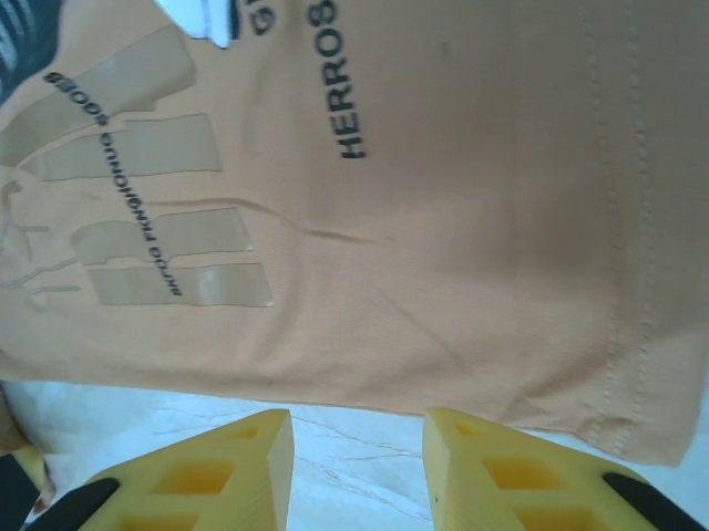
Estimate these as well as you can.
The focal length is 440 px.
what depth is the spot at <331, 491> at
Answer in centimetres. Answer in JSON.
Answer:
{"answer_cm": 19.2}
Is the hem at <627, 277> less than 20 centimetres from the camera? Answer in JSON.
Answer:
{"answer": true}
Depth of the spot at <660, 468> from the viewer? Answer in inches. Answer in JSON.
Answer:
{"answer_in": 4.7}
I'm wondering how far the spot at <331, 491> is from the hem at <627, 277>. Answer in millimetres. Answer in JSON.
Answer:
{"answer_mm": 153}
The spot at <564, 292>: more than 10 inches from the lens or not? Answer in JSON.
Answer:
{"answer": false}
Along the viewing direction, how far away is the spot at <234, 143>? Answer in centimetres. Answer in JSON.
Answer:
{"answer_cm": 12.5}
